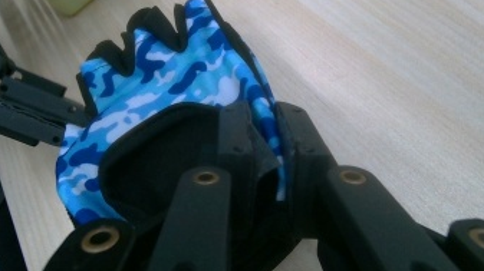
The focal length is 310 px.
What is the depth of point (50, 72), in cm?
19.8
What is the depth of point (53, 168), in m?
0.169
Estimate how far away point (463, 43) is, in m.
0.131
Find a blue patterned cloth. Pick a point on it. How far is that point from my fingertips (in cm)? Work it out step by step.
Where the fingertips would meet: at (255, 130), depth ~ 11.2 cm
Blue patterned cloth: at (203, 75), depth ~ 9.9 cm
Ahead = object depth - fingertip depth = 9.9 - 11.2 = -1.3 cm
Right of the fingertips ~ -1.8 cm
Down from the fingertips ~ -1.8 cm
Straight-line distance = sqrt(ahead**2 + right**2 + down**2) = sqrt((-1.3)**2 + (-1.8)**2 + (-1.8)**2) = 2.9 cm
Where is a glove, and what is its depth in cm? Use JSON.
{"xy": [158, 86], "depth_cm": 10.3}
